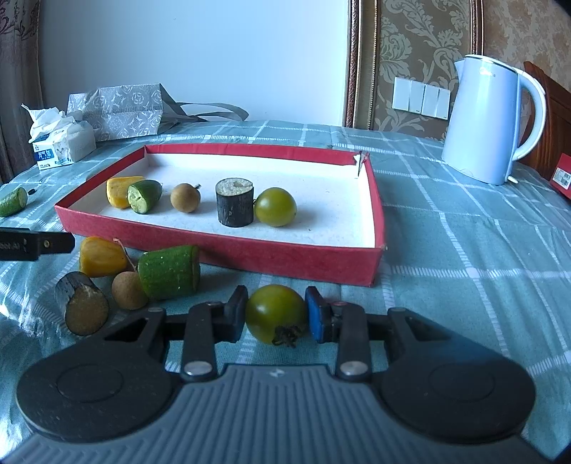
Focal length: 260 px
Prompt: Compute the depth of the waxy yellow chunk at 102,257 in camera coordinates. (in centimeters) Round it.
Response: 16 centimeters.

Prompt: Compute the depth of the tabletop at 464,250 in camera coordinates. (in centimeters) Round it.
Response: 21 centimeters.

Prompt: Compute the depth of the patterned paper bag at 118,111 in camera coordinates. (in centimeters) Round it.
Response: 49 centimeters.

